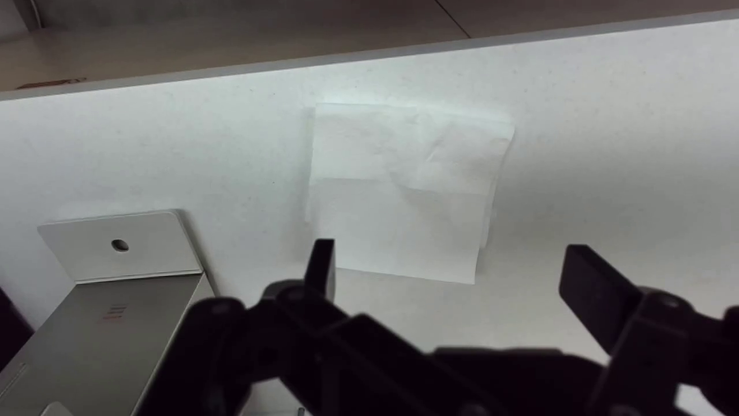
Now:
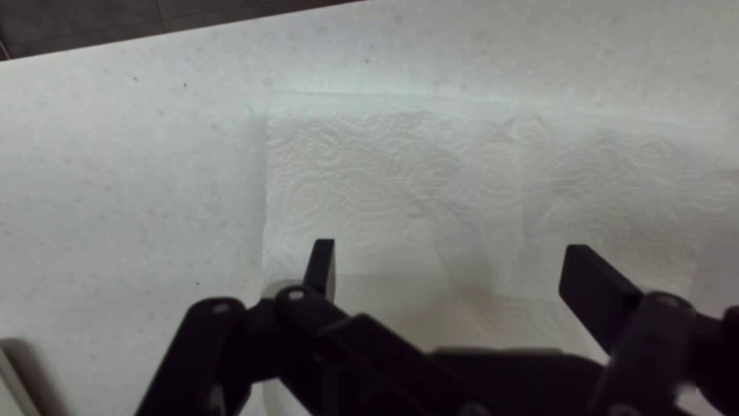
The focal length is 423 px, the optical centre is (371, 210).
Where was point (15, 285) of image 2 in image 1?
[181, 182]
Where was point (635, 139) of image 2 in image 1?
[467, 124]
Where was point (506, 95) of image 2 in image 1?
[415, 103]
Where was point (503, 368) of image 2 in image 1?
on the gripper
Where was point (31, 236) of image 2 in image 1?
[192, 159]
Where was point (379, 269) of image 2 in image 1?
[359, 177]
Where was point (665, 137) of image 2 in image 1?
[479, 124]
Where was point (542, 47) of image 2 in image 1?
[430, 84]
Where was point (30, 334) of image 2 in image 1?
[185, 207]
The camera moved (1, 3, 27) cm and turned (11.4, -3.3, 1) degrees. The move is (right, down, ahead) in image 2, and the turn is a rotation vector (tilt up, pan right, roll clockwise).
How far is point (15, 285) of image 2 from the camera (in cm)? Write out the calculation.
In image 1: (181, 182)
Lens distortion: small
With the camera's turn undone = (181, 182) rotated by (-11.4, 3.3, -1) degrees = (209, 269)
Shift in x = 209 − 15 = 194 px
Pixels from centre = 209 − 371 = -162 px
Depth = (focal length × move right − pixels from centre × move ahead) / shift = (423 × 1 − (-162) × 27) / 194 = (423 − (-4374)) / 194 = 4797 / 194 = 24.7 cm
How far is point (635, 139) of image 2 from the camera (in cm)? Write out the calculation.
In image 1: (467, 124)
Lens distortion: small
With the camera's turn undone = (467, 124) rotated by (-11.4, 3.3, -1) degrees = (490, 207)
Shift in x = 490 − 635 = -145 px
Pixels from centre = 490 − 371 = 119 px
Depth = (focal length × move right − pixels from centre × move ahead) / shift = (423 × 1 − 119 × 27) / (-145) = (423 − 3213) / (-145) = -2790 / (-145) = 19.2 cm
